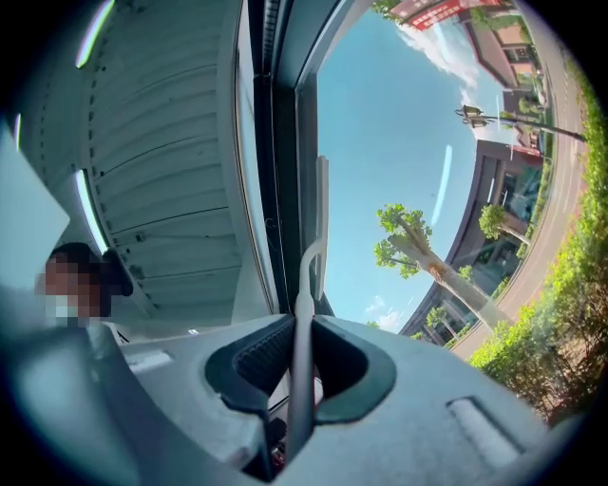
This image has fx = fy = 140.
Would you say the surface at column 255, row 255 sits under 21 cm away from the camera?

No

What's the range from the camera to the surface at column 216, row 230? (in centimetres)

Close to 130.4 cm.

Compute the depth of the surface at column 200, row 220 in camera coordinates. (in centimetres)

That's 121.8 cm.

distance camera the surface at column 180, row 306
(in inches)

The surface at column 180, row 306 sits about 62.4 in away.

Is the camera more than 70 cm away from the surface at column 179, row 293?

Yes

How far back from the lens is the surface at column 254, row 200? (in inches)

Approximately 13.5 in.

